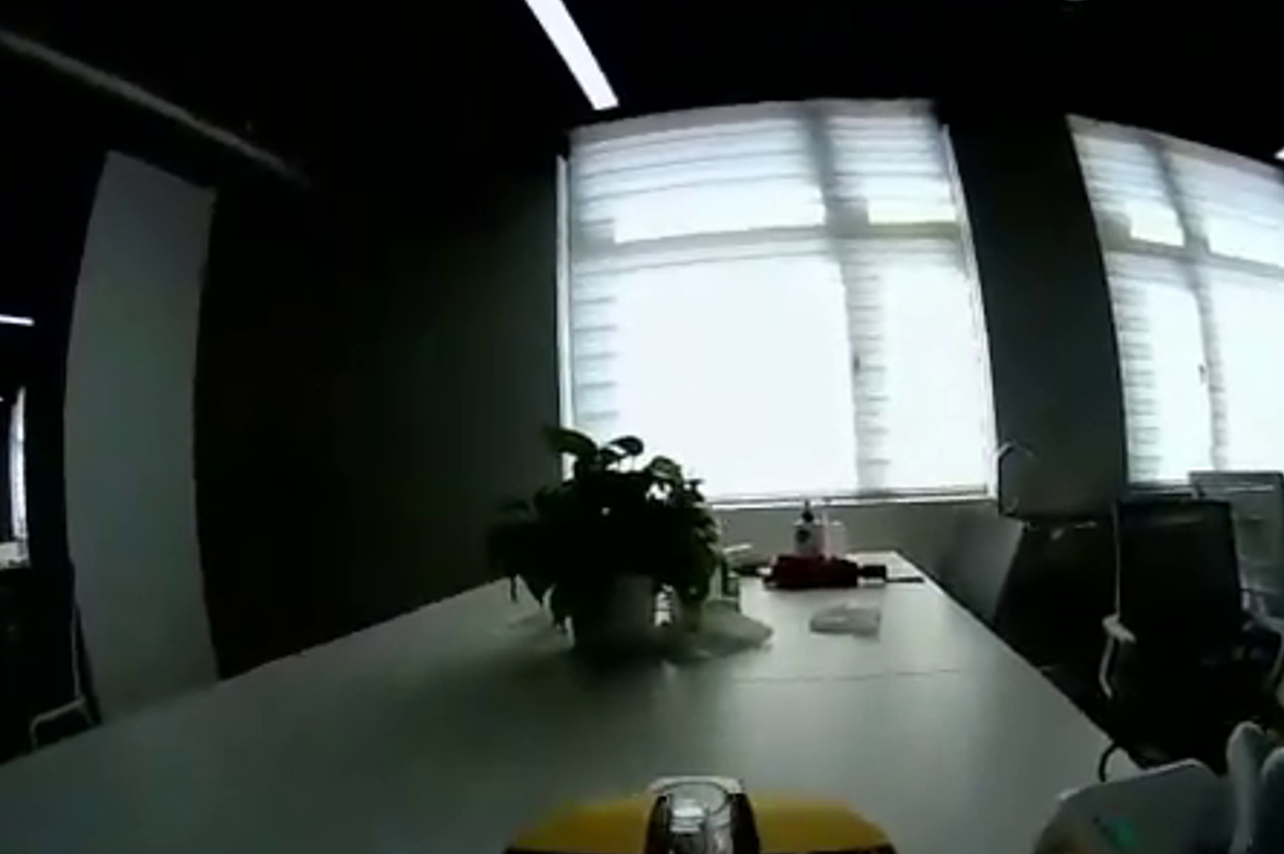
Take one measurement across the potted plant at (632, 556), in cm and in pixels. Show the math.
Real size ~ 32.4 cm
Edge pixels: (529, 498), (705, 597)
Size in the image = sqrt((705 - 529)**2 + (597 - 498)**2) = 202 px
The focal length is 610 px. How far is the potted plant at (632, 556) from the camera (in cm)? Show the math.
Distance = focal length * real size / size in the image = 610 * 32.4 / 202 = 97.8 cm
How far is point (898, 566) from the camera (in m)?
1.551
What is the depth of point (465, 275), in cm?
247.7
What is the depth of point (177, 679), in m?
1.923
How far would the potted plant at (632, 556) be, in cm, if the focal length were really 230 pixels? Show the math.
Distance = focal length * real size / size in the image = 230 * 32.4 / 202 = 36.9 cm
